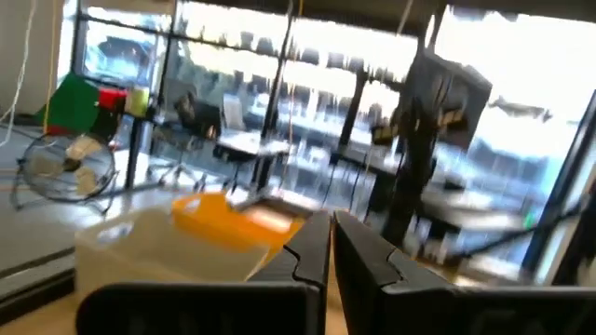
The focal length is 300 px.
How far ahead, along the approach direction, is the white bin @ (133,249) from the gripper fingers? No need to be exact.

10 inches.

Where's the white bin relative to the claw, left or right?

Left.

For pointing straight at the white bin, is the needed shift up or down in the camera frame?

Down.

